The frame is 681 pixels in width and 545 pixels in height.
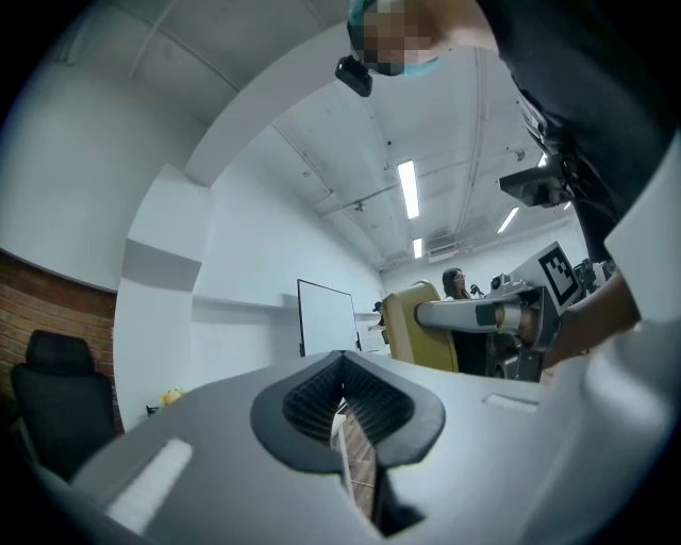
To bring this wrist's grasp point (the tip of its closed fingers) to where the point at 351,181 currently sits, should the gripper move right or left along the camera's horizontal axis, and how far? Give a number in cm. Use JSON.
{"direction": "right", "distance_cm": 15.7}

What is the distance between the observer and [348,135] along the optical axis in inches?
59.16

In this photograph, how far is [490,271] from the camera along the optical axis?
147.50 inches

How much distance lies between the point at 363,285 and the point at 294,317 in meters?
2.017

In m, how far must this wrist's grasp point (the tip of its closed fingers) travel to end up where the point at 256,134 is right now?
0.989

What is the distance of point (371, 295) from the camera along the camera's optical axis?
3.734 metres

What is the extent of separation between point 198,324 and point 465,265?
5769 millimetres

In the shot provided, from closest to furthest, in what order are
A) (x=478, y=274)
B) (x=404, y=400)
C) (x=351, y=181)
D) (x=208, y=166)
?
1. (x=404, y=400)
2. (x=208, y=166)
3. (x=351, y=181)
4. (x=478, y=274)

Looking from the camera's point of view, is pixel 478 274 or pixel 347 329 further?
pixel 478 274

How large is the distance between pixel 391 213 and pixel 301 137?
2.004m

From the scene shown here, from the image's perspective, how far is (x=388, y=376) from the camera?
0.226 feet

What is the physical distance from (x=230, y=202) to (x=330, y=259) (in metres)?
1.514

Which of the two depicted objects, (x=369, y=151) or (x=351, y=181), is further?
(x=351, y=181)

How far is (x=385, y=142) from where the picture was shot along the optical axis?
1675mm

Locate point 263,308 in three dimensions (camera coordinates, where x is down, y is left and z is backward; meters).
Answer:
(0.313, 0.666, -1.308)

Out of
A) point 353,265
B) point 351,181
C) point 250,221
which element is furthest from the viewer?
point 353,265

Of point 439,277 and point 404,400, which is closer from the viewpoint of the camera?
point 404,400

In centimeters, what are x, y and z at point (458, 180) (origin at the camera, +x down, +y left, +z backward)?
(-166.3, -213.2, -229.5)

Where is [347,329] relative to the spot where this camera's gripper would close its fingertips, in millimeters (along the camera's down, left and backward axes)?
(663, -85, -1839)

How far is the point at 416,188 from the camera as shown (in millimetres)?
1823

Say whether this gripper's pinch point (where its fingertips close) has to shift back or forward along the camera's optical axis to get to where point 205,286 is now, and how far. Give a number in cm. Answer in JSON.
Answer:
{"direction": "forward", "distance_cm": 68.6}

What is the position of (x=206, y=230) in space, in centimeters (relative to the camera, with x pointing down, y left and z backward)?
(-23.2, 73.4, -72.8)

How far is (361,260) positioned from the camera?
3675mm

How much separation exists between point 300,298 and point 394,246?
10.575 ft

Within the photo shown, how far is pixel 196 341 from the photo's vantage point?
76.1 cm

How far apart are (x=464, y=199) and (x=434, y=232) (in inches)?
45.37

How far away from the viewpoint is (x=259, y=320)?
48.57 inches
